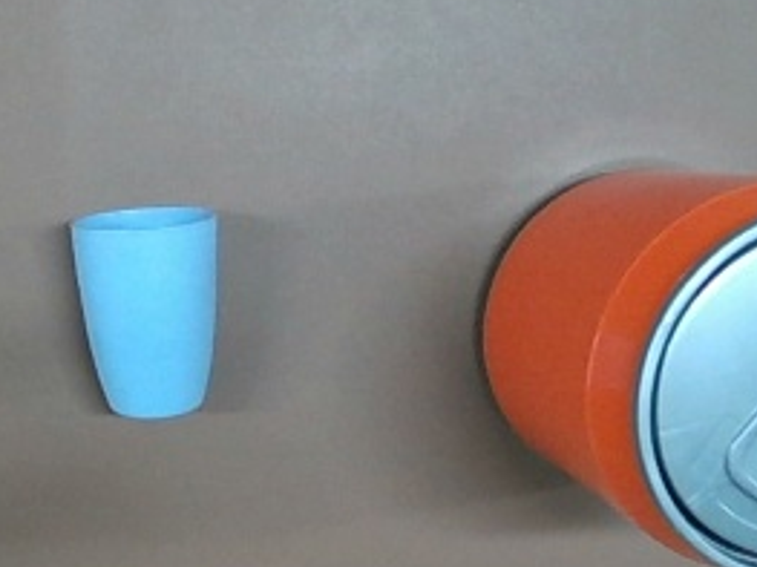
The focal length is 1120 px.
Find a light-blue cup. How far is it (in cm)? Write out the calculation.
Position in the image: (145, 266)
Endpoints: (84, 313), (214, 313)
Size in the image = 214 − 84 = 130 px
True size ≈ 6.9 cm
Distance from the camera = focal length × true size ÷ size in the image = 1120 × 6.9 ÷ 130 = 59.4 cm
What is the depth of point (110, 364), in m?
0.606
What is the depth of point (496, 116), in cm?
62.9
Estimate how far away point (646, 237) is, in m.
0.490
